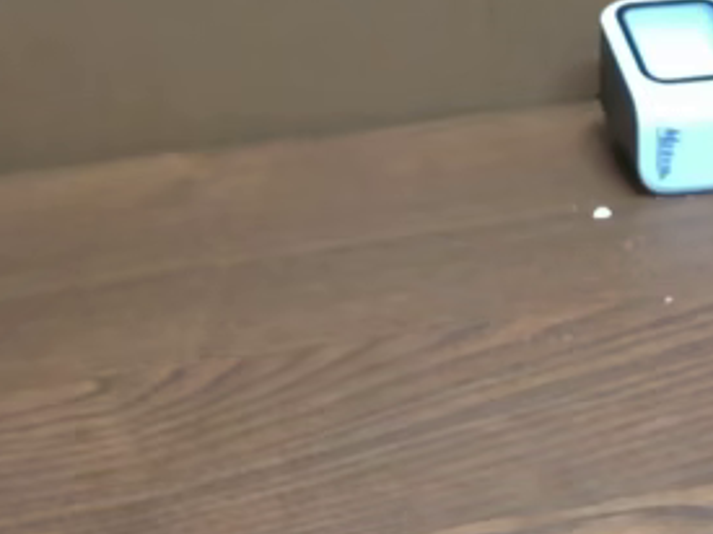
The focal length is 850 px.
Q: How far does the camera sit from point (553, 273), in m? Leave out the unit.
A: 0.446
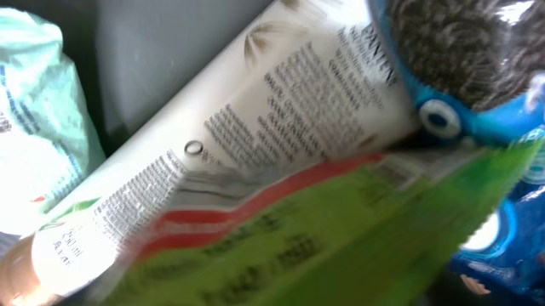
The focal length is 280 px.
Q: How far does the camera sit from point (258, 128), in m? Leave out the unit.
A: 0.088
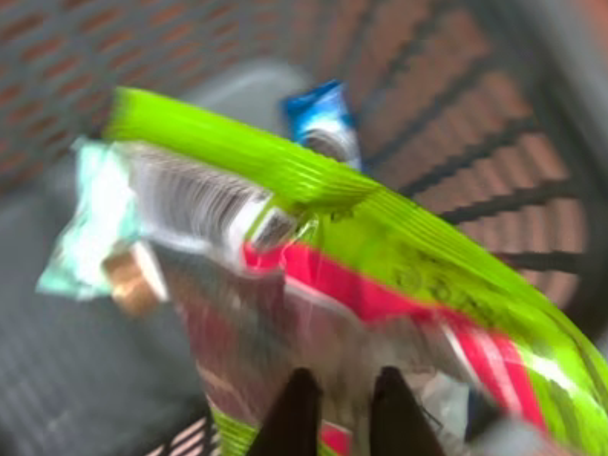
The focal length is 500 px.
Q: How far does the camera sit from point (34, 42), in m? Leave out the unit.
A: 0.275
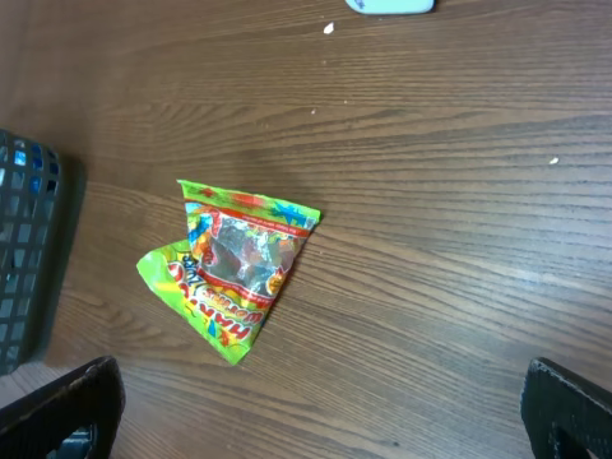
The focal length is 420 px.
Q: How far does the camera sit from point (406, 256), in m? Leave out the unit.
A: 0.354
